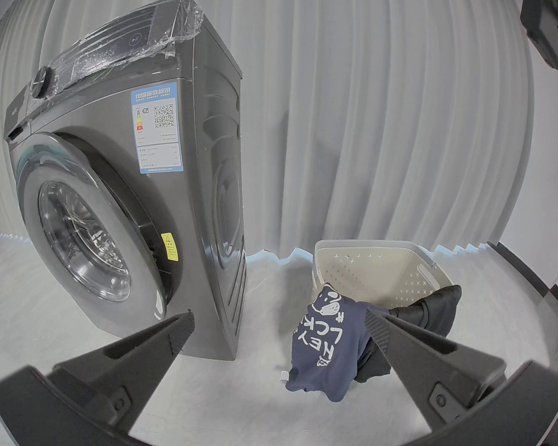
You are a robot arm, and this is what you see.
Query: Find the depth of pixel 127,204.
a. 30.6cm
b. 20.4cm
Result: b
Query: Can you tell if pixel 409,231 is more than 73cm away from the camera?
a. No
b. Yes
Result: b
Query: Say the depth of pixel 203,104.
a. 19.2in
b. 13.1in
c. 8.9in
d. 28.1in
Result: c
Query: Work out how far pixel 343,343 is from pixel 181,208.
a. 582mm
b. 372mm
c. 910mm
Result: b
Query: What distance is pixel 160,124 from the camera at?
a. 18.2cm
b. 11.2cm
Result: a
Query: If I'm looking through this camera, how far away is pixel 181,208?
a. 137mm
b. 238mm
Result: b
